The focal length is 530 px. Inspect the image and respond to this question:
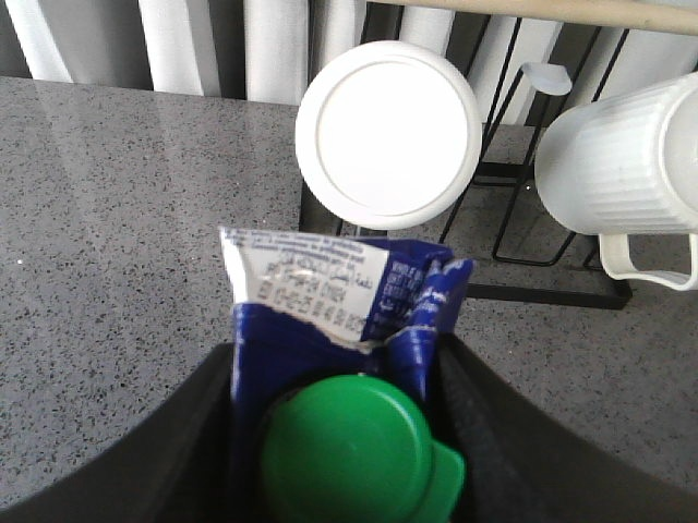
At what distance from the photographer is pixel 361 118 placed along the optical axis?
0.816 ft

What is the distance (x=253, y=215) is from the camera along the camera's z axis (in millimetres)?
400

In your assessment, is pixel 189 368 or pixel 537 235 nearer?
pixel 189 368

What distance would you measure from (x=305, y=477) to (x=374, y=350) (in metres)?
0.028

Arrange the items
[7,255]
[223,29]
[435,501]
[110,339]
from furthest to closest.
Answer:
[223,29], [7,255], [110,339], [435,501]

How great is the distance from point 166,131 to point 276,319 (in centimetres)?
39.6

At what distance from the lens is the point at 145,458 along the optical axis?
0.071m

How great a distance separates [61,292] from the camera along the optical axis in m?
0.340

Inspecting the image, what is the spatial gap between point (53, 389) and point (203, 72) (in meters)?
0.292

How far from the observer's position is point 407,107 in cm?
24.6

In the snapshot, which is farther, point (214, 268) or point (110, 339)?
point (214, 268)

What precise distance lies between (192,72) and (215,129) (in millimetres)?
58

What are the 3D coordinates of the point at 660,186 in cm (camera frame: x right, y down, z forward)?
(14.1, -2.3, 24.5)

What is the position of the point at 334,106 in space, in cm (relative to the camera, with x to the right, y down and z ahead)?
(-0.7, -6.1, 24.9)

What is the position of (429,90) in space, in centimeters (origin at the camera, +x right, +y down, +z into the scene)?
(3.6, -6.6, 24.2)

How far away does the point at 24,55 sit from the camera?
1.545ft

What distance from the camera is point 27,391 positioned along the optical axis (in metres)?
0.297

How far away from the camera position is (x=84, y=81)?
483 millimetres

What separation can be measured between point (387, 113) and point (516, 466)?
7.83 inches

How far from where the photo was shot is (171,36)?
44.5cm

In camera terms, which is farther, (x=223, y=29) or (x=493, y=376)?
(x=223, y=29)

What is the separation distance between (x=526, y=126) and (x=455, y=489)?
1.548 feet

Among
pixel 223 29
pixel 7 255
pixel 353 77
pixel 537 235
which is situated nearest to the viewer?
pixel 353 77
